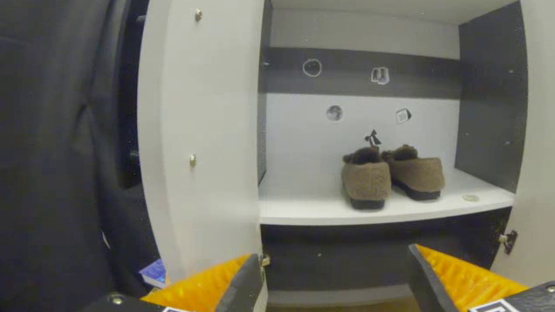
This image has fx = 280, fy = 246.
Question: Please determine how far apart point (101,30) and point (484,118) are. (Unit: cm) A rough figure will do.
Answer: 131 centimeters

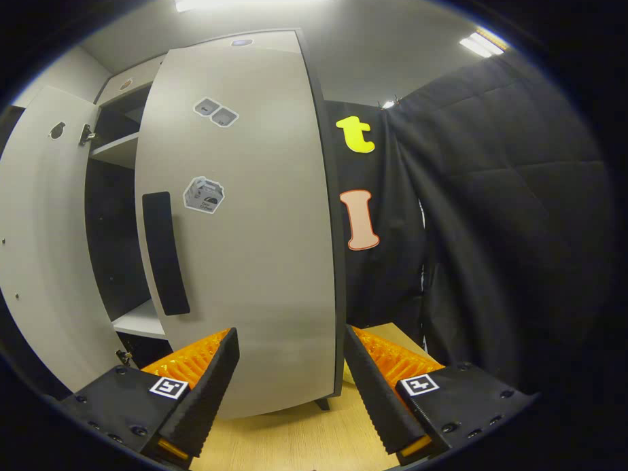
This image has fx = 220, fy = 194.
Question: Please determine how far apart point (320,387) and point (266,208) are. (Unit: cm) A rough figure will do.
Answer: 37 centimeters

